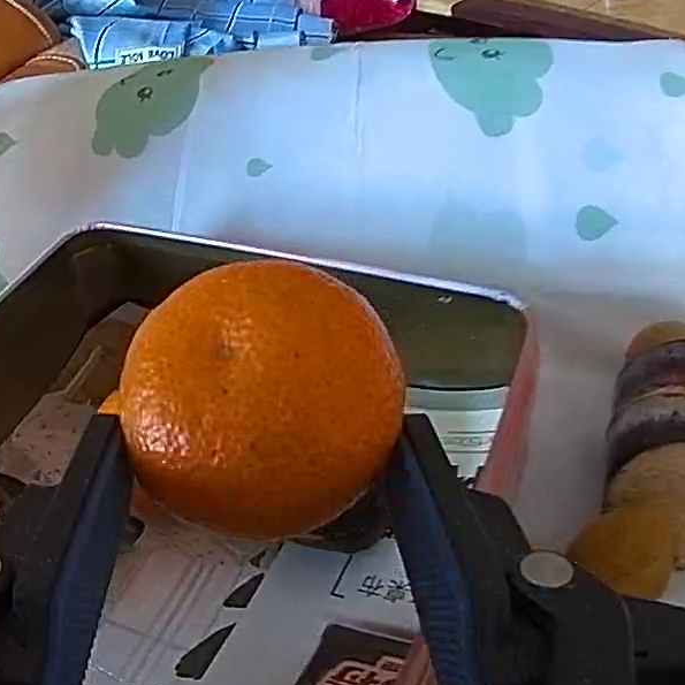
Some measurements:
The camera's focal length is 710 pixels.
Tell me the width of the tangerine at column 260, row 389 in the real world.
~4.4 centimetres
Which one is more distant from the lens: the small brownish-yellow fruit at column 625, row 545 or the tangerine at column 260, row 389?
the small brownish-yellow fruit
